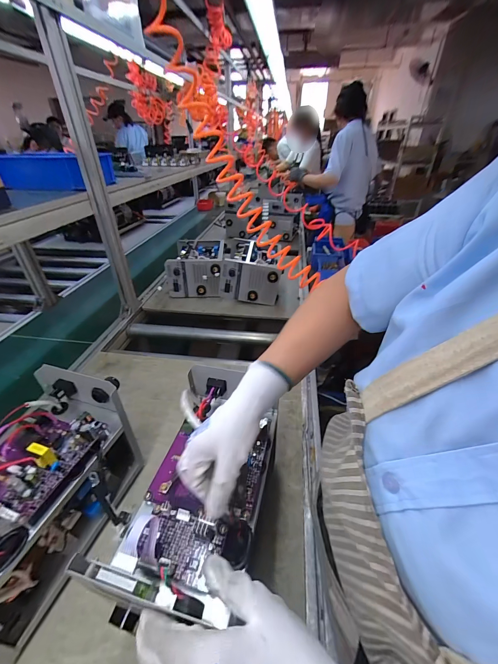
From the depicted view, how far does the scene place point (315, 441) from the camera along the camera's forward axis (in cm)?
59.6

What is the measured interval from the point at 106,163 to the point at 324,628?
4.048 ft

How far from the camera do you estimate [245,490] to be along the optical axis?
0.341 m

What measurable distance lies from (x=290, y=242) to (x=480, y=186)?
5.234 ft

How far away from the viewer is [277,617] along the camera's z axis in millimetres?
210

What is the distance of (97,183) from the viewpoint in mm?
812

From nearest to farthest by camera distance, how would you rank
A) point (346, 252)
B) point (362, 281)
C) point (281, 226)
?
point (362, 281) < point (346, 252) < point (281, 226)

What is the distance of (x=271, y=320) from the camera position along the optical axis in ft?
3.377

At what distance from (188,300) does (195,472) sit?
34.00 inches

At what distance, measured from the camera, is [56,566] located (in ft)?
1.317

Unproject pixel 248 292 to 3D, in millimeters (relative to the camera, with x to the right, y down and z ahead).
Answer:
(-3, -147, 1032)

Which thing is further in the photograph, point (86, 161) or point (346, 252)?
point (346, 252)

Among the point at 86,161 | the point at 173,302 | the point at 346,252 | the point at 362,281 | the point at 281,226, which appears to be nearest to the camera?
the point at 362,281

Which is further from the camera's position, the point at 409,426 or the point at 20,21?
the point at 20,21

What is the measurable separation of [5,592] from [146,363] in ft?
1.669

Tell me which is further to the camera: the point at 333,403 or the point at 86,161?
the point at 333,403

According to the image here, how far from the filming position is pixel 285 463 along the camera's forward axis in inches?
21.45

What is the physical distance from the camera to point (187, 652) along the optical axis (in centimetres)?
19.5

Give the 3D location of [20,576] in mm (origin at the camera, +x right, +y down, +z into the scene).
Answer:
(-287, 308, 344)

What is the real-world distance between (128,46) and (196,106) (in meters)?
0.534

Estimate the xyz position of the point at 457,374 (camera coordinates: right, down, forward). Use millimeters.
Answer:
(135, 28, 177)

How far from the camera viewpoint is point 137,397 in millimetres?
687

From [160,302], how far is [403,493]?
39.87 inches
